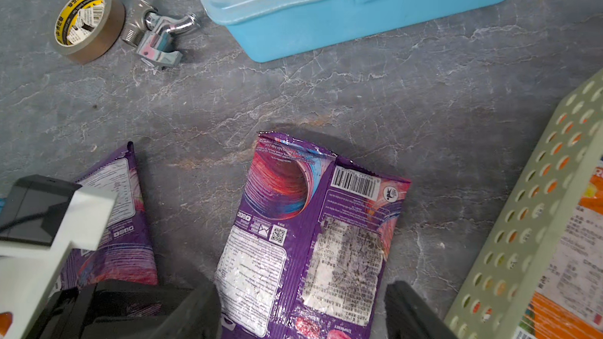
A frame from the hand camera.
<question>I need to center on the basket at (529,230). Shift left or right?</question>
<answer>right</answer>
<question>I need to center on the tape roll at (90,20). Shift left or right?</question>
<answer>left</answer>
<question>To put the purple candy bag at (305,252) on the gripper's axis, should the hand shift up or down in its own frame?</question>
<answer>down</answer>
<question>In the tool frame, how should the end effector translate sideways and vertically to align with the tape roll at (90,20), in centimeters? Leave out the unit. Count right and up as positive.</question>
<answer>[-28.0, 8.9]</answer>
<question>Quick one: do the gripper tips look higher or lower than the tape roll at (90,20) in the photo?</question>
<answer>Lower</answer>
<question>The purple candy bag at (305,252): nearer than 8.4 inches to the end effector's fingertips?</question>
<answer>Yes</answer>
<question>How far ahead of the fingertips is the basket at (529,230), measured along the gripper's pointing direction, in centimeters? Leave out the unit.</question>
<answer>4.5</answer>
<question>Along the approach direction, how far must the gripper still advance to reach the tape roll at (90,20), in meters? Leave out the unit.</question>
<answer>0.309</answer>
